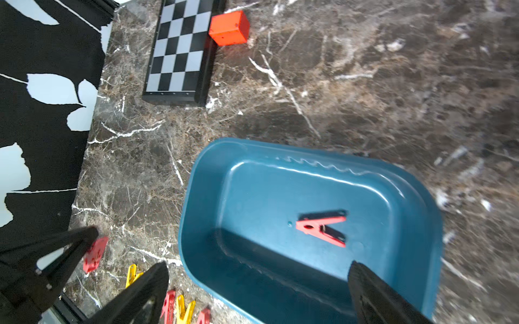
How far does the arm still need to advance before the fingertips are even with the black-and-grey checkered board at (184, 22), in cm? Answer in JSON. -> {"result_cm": 33.4}
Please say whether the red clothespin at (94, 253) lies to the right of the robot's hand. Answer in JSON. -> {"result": false}
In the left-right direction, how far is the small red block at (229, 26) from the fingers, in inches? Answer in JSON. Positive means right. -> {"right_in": -1.7}
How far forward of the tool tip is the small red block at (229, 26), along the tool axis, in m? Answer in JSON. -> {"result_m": 0.279}
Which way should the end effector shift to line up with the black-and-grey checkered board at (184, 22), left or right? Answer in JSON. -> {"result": "left"}
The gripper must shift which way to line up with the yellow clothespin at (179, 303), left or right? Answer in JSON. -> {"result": "left"}
